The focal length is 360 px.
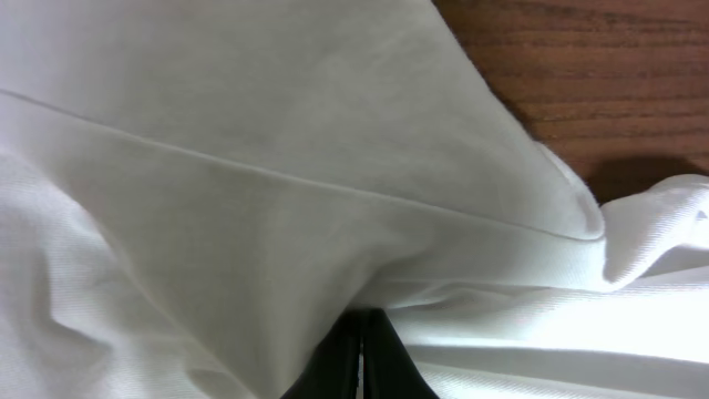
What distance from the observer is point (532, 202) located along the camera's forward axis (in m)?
0.099

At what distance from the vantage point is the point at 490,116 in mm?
95

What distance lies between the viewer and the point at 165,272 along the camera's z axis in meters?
0.091

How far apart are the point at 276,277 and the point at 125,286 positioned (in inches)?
1.49

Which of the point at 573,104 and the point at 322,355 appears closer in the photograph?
the point at 322,355

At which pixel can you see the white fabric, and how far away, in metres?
(277, 222), 0.094 metres

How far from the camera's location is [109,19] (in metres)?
0.081

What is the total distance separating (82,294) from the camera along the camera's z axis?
0.294ft

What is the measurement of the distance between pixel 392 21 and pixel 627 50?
67 millimetres

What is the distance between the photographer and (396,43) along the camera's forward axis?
89 mm

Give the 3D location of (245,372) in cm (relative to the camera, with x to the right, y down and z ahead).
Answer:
(-3.0, 4.7, 9.7)

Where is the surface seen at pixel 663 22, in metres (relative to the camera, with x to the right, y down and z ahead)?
(0.085, -0.050, 0.099)

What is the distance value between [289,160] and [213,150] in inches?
0.74

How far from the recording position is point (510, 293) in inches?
4.00

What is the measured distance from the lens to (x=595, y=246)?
0.332ft

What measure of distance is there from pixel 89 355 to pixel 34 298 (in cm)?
1.9

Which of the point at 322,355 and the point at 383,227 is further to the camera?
the point at 383,227
